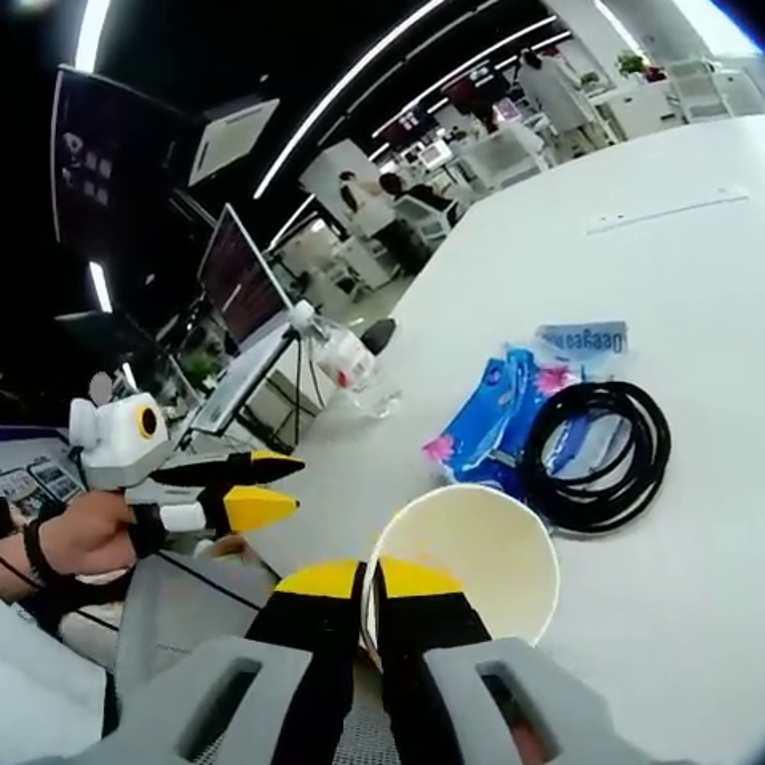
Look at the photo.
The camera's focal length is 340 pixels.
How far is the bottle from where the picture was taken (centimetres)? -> 38.9cm.
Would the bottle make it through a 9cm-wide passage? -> Yes.
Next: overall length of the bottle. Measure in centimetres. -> 17.9cm.
